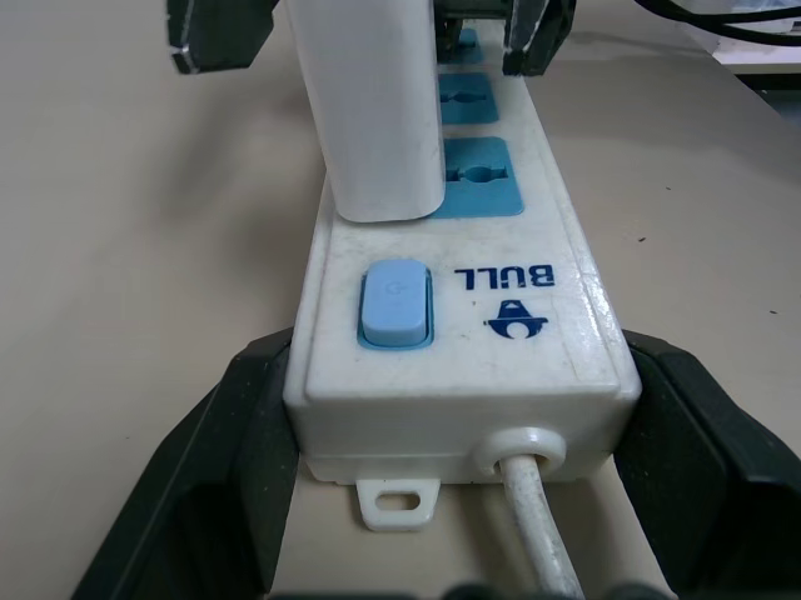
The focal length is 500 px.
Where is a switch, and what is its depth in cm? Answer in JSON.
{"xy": [396, 284], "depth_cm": 8.9}
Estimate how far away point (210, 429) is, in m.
0.067
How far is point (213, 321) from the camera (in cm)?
12.8
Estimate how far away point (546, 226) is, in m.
0.103
